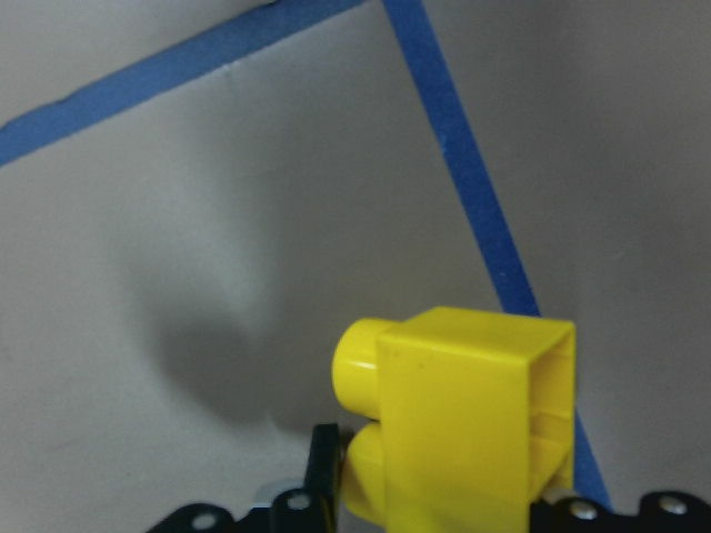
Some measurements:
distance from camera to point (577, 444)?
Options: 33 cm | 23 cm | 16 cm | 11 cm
16 cm
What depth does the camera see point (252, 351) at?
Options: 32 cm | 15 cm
15 cm
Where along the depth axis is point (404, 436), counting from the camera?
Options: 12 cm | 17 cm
12 cm
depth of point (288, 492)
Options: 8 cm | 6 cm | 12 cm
12 cm
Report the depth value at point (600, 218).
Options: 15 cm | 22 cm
15 cm
